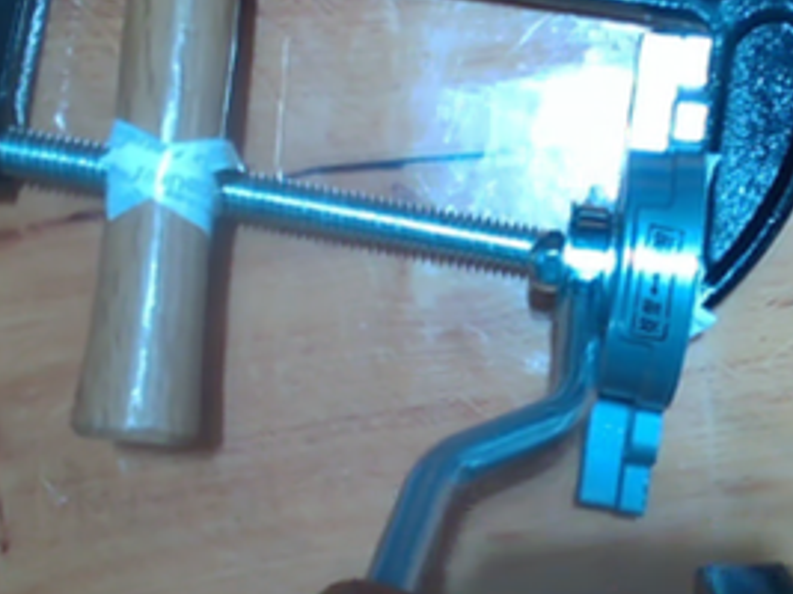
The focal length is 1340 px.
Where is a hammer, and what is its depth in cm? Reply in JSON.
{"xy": [138, 387], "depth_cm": 39.0}
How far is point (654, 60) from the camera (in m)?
0.415
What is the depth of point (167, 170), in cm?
39.9
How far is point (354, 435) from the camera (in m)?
0.445
